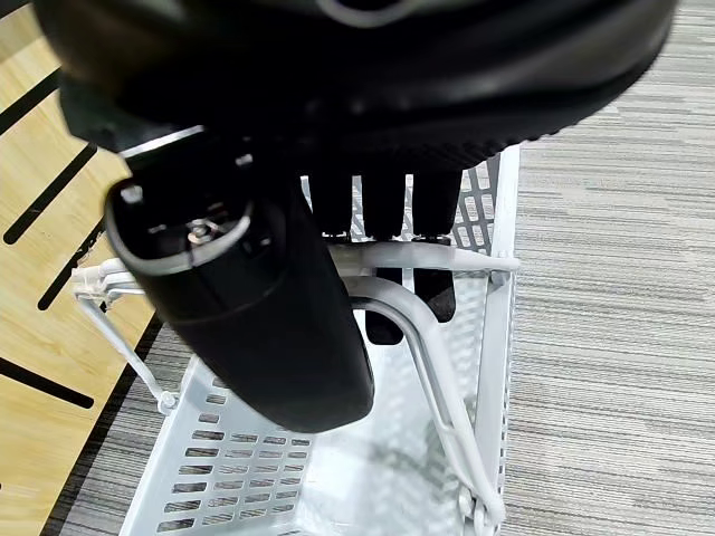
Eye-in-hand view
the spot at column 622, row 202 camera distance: 81cm
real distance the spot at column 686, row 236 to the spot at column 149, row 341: 116cm
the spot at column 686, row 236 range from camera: 73cm
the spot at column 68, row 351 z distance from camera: 49cm
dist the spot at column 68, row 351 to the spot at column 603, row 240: 102cm
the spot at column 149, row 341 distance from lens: 68cm
